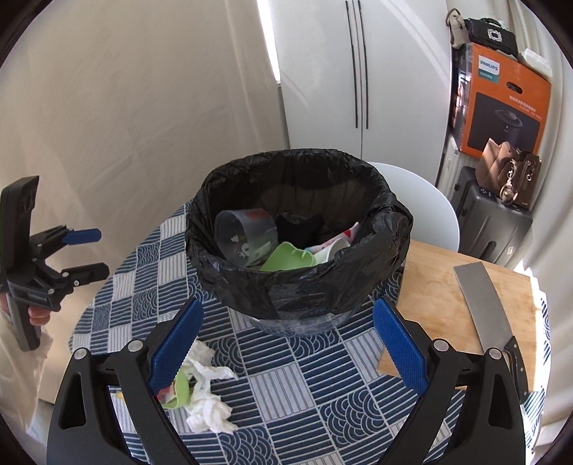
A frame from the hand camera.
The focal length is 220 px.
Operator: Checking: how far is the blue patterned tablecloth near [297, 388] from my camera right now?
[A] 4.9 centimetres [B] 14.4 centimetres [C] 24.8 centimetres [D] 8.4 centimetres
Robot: [C] 24.8 centimetres
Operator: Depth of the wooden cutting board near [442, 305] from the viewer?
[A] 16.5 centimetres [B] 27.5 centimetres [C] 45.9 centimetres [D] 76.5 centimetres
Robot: [B] 27.5 centimetres
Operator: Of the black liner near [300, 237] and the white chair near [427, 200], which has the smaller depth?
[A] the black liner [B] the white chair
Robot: [A] the black liner
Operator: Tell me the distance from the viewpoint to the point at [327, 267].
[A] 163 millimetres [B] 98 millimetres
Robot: [A] 163 millimetres
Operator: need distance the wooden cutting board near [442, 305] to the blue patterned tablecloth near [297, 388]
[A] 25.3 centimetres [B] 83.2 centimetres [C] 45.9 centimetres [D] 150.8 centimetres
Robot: [A] 25.3 centimetres
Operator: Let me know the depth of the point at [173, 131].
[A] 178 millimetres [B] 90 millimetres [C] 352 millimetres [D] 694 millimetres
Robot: [D] 694 millimetres
